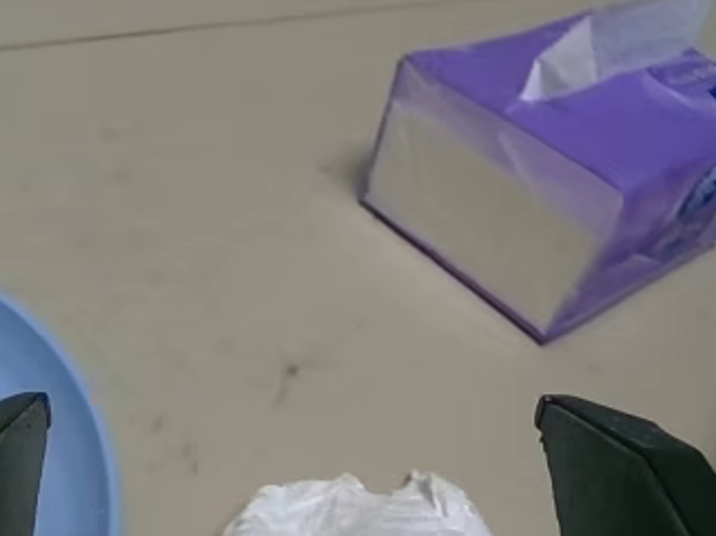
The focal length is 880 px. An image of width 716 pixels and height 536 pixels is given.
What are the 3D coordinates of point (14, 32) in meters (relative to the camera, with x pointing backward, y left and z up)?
(-0.417, 0.166, 0.115)

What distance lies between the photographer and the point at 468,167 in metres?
0.313

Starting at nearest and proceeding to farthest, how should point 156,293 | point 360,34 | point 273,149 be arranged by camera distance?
1. point 156,293
2. point 273,149
3. point 360,34

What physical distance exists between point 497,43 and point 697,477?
0.812 feet

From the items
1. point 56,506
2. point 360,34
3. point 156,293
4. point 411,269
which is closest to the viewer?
point 56,506

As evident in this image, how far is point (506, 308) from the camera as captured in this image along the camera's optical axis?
0.318 meters

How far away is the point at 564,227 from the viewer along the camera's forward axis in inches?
11.53

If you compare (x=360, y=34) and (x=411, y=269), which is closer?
(x=411, y=269)

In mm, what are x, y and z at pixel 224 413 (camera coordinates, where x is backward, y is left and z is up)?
(-257, 40, -43)

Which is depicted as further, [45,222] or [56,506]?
[45,222]

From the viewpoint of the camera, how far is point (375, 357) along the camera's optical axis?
0.290 metres

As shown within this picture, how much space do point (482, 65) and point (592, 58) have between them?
40 mm

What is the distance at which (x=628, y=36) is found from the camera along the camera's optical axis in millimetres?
333

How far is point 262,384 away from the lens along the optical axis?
270 millimetres

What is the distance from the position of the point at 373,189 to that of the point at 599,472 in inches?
9.87

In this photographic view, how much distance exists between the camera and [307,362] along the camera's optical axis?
11.07 inches

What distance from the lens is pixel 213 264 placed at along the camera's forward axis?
31.1 centimetres

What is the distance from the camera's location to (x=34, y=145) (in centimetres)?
34.7

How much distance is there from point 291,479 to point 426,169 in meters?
0.134

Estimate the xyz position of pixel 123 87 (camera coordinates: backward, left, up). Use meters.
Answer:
(-0.395, 0.107, 0.082)

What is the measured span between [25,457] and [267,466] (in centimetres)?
14.2

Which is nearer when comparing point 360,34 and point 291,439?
point 291,439
